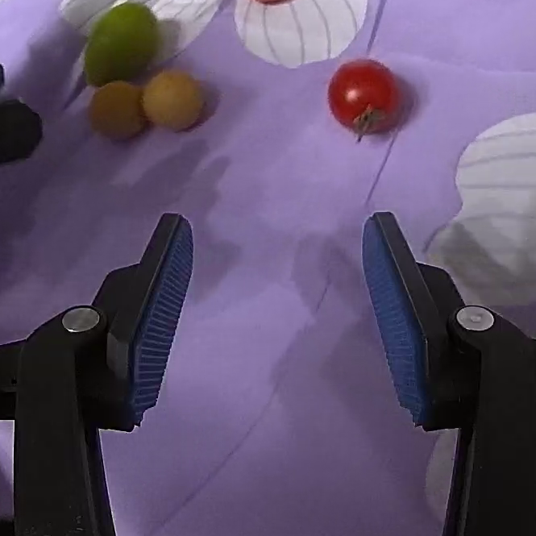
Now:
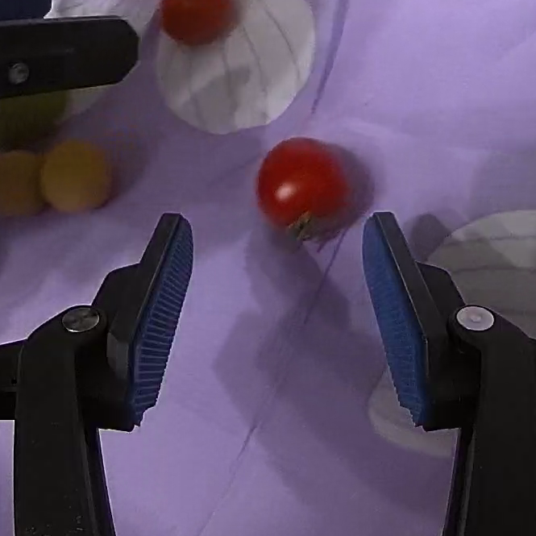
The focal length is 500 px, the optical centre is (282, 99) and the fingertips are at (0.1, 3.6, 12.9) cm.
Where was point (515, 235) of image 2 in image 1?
[530, 129]
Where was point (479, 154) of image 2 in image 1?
[501, 72]
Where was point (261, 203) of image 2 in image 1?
[331, 108]
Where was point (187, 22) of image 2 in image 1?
out of view
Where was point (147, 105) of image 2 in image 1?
[229, 47]
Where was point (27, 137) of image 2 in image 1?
[126, 75]
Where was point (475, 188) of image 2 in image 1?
[498, 96]
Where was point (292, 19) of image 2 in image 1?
out of view
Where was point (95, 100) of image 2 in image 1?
[184, 47]
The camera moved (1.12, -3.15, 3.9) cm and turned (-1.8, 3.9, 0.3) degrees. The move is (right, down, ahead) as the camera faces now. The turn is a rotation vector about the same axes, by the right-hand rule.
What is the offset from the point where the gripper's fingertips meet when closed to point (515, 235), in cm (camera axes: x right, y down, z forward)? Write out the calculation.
Match in image 1: (530, 129)
Lens distortion: too large to triangulate
Estimated depth ≈ 11.9 cm
Right of the camera ≈ 6.2 cm
Down from the camera ≈ 3.6 cm
From the fingertips = (right, down, depth) - fingertips = (6.2, 3.6, 11.9) - (0.1, 3.6, 12.9) = (6.1, 0.0, -1.0) cm
Would the fingertips close on that exact spot? no
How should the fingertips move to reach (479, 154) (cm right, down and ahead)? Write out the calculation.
Match in image 1: (501, 72)
Lens distortion: noticeable, but triangulation still works here
Corrected for the turn = (501, 72) rotated by (1.8, -3.9, -0.3) degrees = (462, 56)
Disparity in y = 56 - 154 = -98 px
Pixels from centre = 56 - 99 = -43 px
Depth = (focal length · move down - pixels from centre · move ahead) / disparity = (500 · (-3.15) - (-43) · 3.9) / (-98) = (-1575 - (-167.7)) / (-98) = -1407.3 / (-98) = 14.4 cm
Right of the camera ≈ 6.1 cm
Down from the camera ≈ 1.7 cm
From the fingertips = (right, down, depth) - fingertips = (6.1, 1.7, 14.4) - (0.1, 3.6, 12.9) = (6.0, -1.9, 1.5) cm
Would the fingertips close on that exact spot? no
